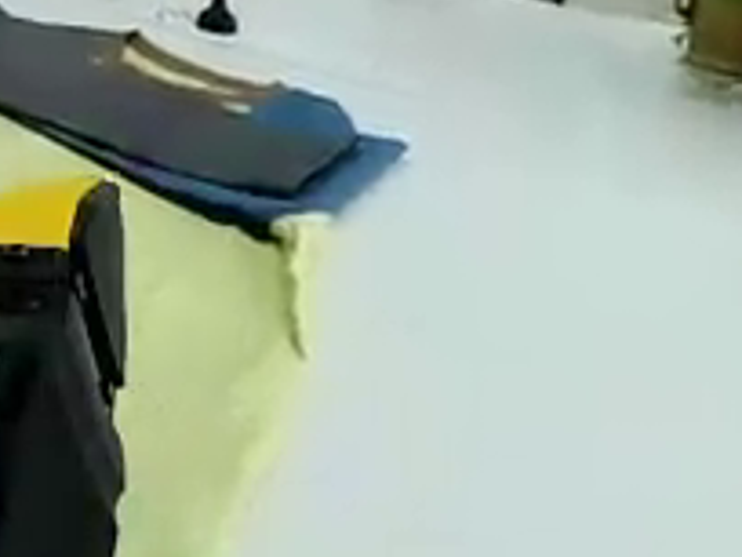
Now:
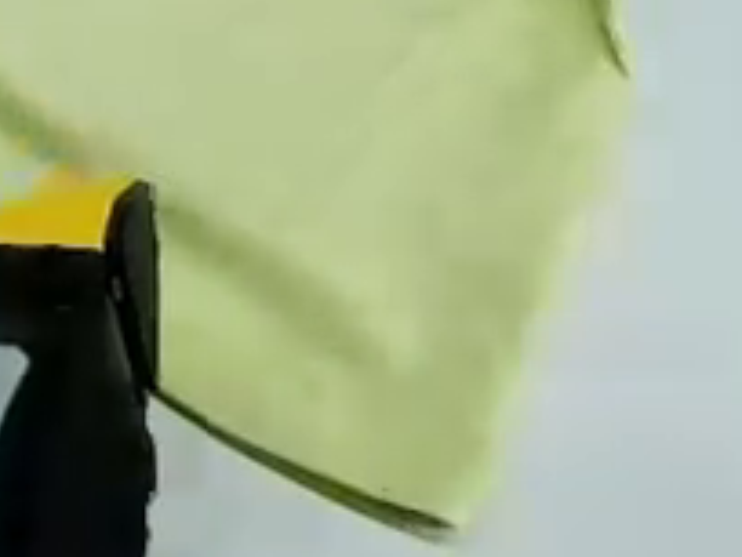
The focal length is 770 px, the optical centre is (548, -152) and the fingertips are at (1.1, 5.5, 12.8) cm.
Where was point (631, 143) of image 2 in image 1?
[300, 427]
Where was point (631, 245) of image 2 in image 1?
[294, 516]
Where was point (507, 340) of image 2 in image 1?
out of view
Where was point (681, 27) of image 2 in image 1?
[371, 305]
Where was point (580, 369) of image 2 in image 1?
out of view
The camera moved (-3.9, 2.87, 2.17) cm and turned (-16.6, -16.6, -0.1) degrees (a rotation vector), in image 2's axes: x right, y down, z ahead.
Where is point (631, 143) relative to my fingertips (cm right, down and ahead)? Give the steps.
In image 1: (300, 427)
Lens distortion: too large to triangulate
Estimated depth ≈ 21.7 cm
Right of the camera ≈ 2.5 cm
Down from the camera ≈ 8.8 cm
Offset = (right, down, depth) - fingertips = (2.5, 8.8, 21.7) - (1.1, 5.5, 12.8) = (1.4, 3.3, 8.9) cm
Between the fingers? no
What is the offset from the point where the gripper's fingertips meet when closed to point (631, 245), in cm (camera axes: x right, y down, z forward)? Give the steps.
In image 1: (294, 516)
Lens distortion: too large to triangulate
Estimated depth ≈ 17.5 cm
Right of the camera ≈ 2.1 cm
Down from the camera ≈ 10.0 cm
Offset = (right, down, depth) - fingertips = (2.1, 10.0, 17.5) - (1.1, 5.5, 12.8) = (1.0, 4.5, 4.7) cm
Between the fingers? no
